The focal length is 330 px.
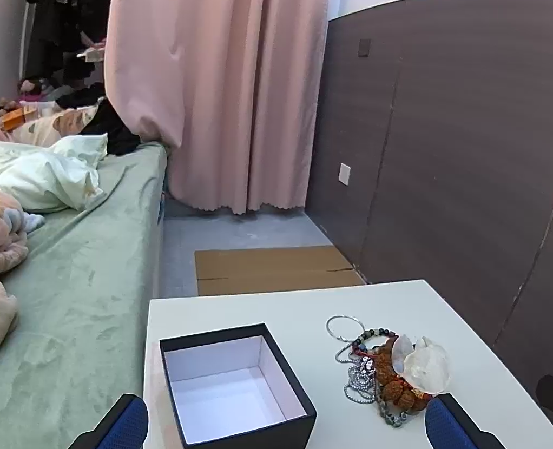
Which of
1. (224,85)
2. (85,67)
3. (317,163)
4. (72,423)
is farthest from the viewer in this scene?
(85,67)

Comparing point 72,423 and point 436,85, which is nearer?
point 72,423

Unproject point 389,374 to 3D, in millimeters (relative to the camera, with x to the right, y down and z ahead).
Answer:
(112, 143, 289)

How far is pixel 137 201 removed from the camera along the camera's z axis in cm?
76.8

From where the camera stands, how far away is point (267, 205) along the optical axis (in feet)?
6.709

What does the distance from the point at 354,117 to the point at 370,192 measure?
37.2 cm

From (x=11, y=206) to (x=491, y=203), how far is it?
3.499 ft

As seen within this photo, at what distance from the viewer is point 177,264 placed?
53.49 inches

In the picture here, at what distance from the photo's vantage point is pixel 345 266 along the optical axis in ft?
4.766

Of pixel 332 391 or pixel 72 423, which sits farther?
pixel 332 391

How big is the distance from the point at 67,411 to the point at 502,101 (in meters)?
1.029

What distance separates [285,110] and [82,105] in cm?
111.2

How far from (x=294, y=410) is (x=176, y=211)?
5.505 feet

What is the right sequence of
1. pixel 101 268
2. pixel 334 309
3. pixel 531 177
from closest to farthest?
pixel 334 309 < pixel 101 268 < pixel 531 177

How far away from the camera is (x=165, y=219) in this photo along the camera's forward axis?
1.782 meters

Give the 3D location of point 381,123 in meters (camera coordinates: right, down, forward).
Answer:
(0.400, -0.412, 1.229)

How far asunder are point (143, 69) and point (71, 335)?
1365 mm

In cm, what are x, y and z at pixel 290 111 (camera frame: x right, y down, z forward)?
(7.0, -59.2, 165.7)

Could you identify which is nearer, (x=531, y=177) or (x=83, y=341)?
(x=83, y=341)

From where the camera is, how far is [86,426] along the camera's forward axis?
0.742ft

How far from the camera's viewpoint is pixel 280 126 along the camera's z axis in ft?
5.547

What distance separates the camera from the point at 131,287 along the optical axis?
1.492 ft

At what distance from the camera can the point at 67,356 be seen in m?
0.301
